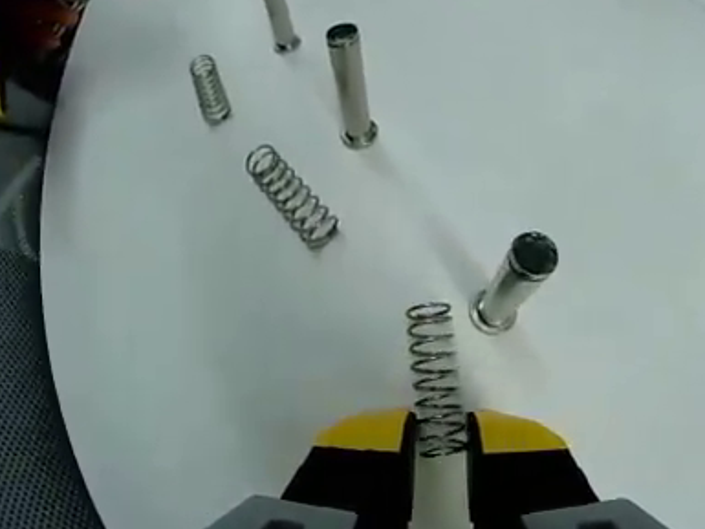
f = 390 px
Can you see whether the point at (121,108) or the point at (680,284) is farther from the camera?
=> The point at (121,108)
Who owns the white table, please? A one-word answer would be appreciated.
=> Unknown
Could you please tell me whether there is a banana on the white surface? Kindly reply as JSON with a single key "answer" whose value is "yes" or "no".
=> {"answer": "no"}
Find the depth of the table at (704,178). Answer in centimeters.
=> 13.7 cm
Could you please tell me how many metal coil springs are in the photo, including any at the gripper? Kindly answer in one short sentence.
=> There are three coil springs in the photo.
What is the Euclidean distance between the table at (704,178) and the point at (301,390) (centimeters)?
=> 21.9 cm
